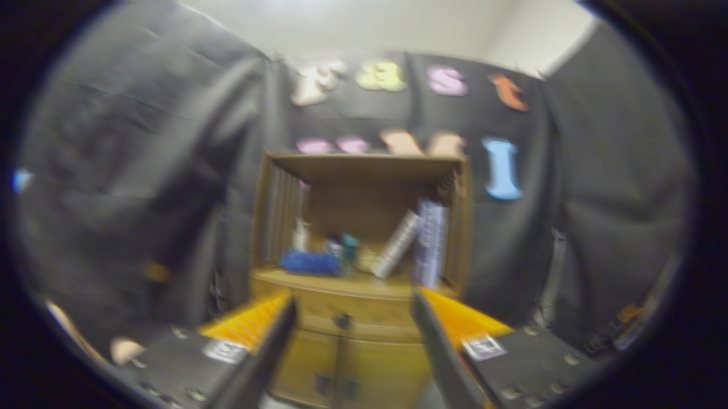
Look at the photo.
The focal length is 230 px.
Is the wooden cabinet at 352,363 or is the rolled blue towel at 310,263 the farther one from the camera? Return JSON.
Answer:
{"answer": "rolled blue towel"}
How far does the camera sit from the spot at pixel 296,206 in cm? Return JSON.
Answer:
{"answer_cm": 81.6}
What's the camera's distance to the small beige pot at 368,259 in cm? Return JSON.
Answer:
{"answer_cm": 75.0}
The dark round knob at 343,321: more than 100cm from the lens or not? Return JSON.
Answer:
{"answer": false}
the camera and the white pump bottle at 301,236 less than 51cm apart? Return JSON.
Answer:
{"answer": false}
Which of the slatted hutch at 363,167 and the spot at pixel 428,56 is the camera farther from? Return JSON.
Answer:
{"answer": "spot at pixel 428,56"}
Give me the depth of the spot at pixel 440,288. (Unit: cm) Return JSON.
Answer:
{"answer_cm": 54.5}
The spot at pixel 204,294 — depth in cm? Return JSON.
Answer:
{"answer_cm": 69.0}
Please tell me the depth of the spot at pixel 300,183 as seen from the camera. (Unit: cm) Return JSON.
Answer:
{"answer_cm": 86.1}
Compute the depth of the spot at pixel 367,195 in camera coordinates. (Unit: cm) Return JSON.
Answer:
{"answer_cm": 90.5}
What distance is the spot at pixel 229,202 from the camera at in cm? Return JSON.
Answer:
{"answer_cm": 87.3}
